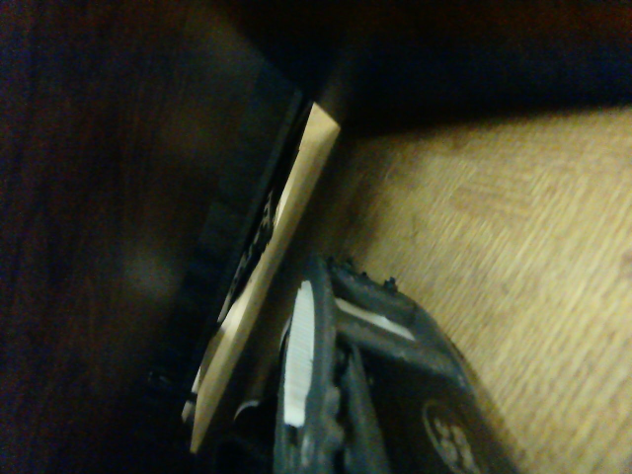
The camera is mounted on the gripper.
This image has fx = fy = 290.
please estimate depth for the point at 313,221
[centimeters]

Roughly 25.3 cm

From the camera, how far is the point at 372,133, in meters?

Roughly 0.205 m

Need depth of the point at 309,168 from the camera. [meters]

Roughly 0.346 m

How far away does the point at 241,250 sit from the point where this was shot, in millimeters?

Roughly 484 mm

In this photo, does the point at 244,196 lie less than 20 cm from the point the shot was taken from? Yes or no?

No

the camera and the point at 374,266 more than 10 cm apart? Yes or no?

Yes

